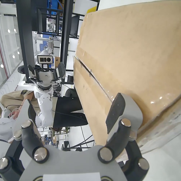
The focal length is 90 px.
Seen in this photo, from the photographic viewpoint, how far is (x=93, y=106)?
0.645ft

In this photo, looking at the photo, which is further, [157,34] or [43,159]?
[157,34]

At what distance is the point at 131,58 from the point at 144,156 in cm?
30.3

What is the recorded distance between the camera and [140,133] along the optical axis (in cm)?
9.9

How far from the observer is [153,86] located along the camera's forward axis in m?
0.080

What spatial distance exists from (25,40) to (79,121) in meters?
0.882

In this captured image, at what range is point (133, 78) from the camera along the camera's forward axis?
0.321 ft

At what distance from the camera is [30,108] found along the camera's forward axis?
0.089 m

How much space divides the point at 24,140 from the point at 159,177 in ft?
1.105

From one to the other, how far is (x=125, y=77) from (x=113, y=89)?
2.7 cm

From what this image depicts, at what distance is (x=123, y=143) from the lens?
65mm

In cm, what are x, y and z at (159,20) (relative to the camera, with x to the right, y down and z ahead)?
(6.3, -6.3, 8.0)

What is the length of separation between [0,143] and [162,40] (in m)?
0.599

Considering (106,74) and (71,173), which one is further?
(106,74)

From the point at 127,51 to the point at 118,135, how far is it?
0.294 ft

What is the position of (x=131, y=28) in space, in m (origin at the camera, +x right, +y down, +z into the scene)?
(0.047, -0.069, 0.101)

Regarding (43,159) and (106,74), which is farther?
(106,74)

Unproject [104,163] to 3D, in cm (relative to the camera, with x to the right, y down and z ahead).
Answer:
(0.8, 4.4, 5.4)

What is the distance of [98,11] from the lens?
0.590 feet

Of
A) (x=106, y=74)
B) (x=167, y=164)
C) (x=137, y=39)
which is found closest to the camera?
(x=137, y=39)

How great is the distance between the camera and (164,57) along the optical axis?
7.1 cm

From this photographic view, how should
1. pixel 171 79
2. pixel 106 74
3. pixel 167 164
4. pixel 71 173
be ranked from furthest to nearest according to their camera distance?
pixel 167 164
pixel 106 74
pixel 171 79
pixel 71 173

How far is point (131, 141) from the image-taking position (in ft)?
0.259
